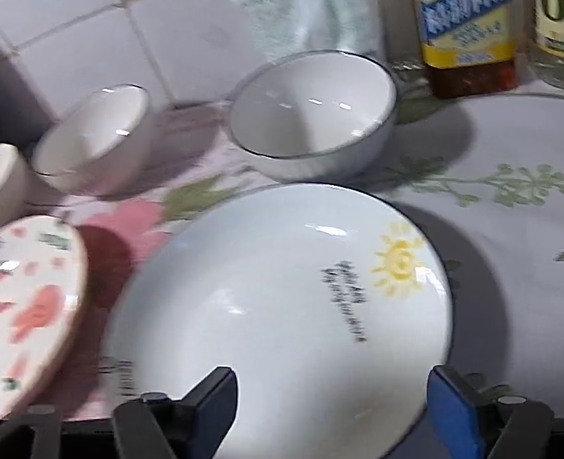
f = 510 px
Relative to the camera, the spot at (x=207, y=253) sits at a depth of 326mm.
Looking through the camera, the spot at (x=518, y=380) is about 233mm away.
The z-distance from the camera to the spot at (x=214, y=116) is 479mm.
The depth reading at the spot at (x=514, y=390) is 230mm.
